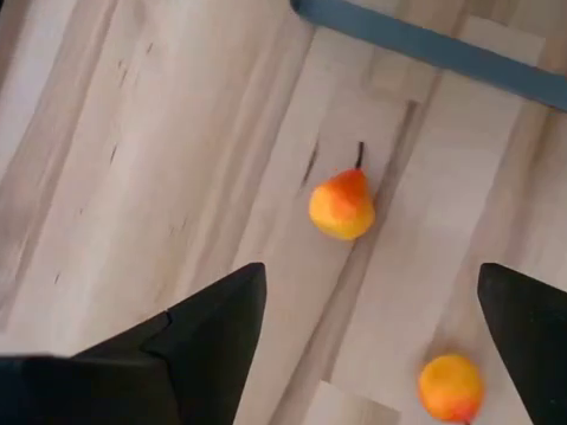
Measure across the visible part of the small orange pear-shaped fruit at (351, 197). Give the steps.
Real size ≈ 2.8 cm
Edge pixels: (333, 178), (373, 219)
Apparent size = √((373 − 333)² + (219 − 178)²) = 57 px
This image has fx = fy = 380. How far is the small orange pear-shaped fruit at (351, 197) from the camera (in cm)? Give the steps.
Depth = focal length × real size ÷ apparent size = 380 × 2.8 ÷ 57 = 18.7 cm
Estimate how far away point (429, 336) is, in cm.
19.9
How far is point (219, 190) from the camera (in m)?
0.208
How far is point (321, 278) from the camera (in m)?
0.204
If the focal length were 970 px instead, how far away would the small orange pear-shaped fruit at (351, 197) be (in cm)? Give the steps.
Depth = focal length × real size ÷ apparent size = 970 × 2.8 ÷ 57 = 47.6 cm
